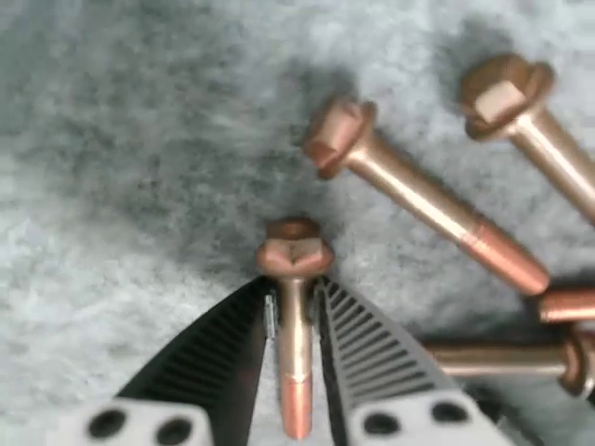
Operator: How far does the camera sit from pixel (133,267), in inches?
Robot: 4.6 in.
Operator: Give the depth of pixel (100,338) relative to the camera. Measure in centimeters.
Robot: 12.7 cm.
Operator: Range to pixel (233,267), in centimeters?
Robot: 11.7 cm.
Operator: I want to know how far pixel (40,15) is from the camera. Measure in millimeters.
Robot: 92 mm.
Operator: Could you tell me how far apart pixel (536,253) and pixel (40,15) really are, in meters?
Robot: 0.135 m.
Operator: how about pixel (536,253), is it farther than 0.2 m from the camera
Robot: No.
